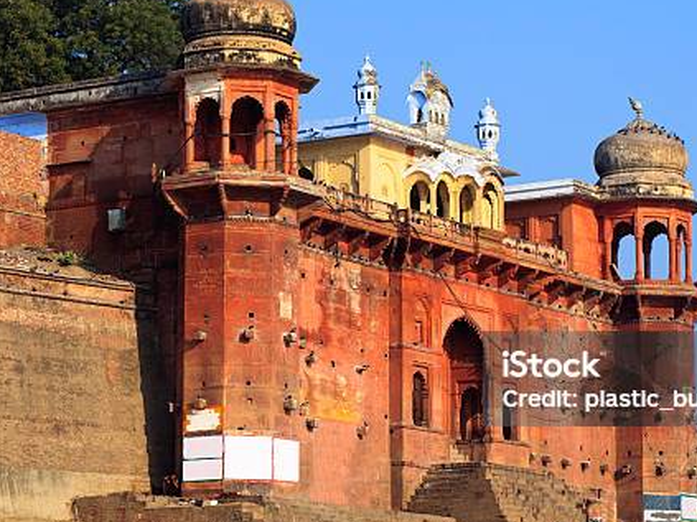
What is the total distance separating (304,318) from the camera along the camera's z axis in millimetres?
49019

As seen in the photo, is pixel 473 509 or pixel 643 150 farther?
pixel 643 150

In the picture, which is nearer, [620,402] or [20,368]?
[20,368]

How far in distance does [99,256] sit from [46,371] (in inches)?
183

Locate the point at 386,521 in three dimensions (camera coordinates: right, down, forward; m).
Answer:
(0.70, 4.80, 47.96)

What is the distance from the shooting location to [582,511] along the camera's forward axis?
177 feet

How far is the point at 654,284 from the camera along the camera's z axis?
5983 cm

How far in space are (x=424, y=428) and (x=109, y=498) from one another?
937 centimetres

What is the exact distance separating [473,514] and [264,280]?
709cm

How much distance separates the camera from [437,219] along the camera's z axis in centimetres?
5376

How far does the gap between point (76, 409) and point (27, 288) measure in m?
2.33

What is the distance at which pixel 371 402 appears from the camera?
5118cm

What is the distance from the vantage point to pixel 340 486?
4935 cm

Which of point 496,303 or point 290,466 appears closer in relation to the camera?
point 290,466

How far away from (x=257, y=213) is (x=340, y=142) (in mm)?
7886

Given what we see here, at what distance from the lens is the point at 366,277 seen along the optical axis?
5169cm

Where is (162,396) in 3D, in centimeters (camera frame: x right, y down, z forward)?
(-343, 249, 4797)

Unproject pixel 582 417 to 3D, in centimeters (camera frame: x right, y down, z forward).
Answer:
(533, 357, 5923)

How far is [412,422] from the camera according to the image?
52231 mm

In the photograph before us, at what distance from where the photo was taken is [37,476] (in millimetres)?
44715

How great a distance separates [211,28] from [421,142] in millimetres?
8776
